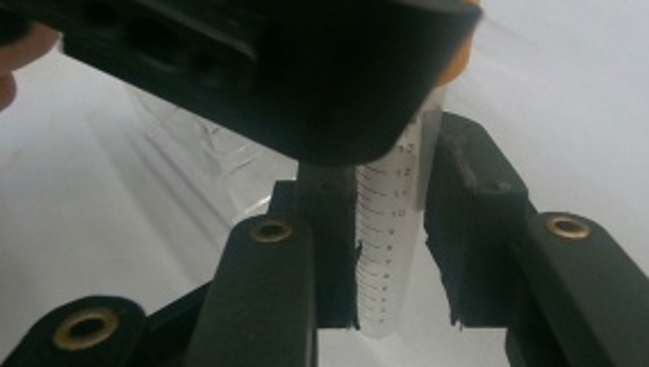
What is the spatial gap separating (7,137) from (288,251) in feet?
0.795

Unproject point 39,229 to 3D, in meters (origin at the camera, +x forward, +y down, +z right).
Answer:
(0.217, 0.019, -0.120)

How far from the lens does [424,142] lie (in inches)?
3.27

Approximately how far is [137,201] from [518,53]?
0.212 m

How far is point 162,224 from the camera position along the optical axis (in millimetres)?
214

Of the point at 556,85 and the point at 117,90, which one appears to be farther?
the point at 117,90

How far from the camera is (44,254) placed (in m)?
0.209

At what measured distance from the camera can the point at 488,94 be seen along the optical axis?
0.819 feet

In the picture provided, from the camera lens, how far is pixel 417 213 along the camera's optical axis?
0.095m

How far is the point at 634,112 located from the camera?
234mm

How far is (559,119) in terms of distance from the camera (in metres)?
0.235

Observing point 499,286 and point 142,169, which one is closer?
point 499,286

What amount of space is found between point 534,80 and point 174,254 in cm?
19.6

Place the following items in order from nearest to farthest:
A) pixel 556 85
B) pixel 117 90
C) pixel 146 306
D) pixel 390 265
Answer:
pixel 390 265 < pixel 146 306 < pixel 556 85 < pixel 117 90

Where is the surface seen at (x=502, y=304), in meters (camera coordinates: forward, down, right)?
(0.080, 0.020, 0.029)

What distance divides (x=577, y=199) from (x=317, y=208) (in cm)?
17.0

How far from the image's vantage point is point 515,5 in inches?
11.68

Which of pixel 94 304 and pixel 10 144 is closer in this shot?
pixel 94 304

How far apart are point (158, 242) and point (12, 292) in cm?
5.6

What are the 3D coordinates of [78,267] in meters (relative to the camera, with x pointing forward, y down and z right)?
(0.204, 0.033, -0.097)

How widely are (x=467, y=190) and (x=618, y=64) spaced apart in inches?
9.36

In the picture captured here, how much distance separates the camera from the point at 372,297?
0.369ft

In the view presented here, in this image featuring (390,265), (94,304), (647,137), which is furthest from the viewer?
(647,137)
